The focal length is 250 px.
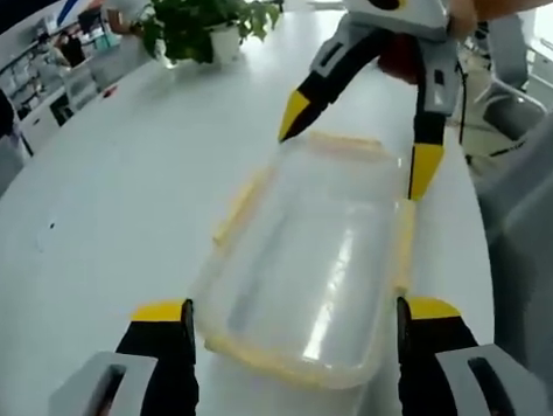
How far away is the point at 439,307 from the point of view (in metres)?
0.081

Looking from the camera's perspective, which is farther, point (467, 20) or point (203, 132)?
point (203, 132)

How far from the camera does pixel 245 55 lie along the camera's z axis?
0.648 metres

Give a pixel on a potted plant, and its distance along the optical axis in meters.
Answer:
[202, 15], 0.432 meters

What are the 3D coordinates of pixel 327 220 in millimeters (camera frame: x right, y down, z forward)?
(45, 11, 220)

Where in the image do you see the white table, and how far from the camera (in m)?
[114,196], 0.308 m

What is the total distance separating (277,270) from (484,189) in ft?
0.820

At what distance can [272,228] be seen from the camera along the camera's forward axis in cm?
21.8

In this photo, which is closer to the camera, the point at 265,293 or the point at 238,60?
the point at 265,293

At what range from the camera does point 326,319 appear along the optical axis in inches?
6.82

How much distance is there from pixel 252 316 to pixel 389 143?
26.3 centimetres

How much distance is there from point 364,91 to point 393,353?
41.4 cm

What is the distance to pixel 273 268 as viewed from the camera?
0.675ft

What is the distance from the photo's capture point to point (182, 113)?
1.433ft

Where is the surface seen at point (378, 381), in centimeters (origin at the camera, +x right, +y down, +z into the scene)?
(7.0, 12.8, 13.6)

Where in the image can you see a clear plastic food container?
[307,255]

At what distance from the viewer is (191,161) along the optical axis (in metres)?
0.328

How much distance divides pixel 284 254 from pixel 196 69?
0.670 metres

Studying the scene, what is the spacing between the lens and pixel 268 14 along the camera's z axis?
0.553 m
